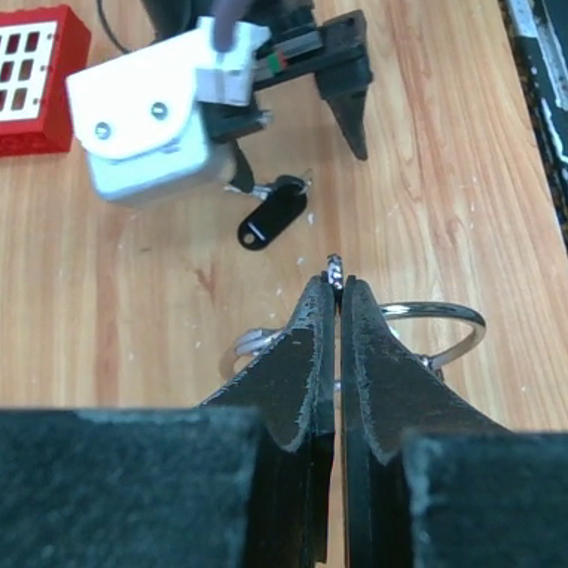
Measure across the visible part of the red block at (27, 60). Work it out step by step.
Real size: about 10.1 cm
Opposite edges: (9, 155), (38, 9)
Apparent size = sqrt((38 - 9)^2 + (155 - 9)^2) = 149 px
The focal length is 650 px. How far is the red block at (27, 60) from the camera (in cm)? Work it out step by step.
Distance = focal length * real size / apparent size = 650 * 10.1 / 149 = 44.1 cm
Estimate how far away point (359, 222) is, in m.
0.374
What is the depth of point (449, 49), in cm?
40.5
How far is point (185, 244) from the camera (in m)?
0.388
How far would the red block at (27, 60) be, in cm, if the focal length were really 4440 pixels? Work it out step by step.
Distance = focal length * real size / apparent size = 4440 * 10.1 / 149 = 301.0 cm
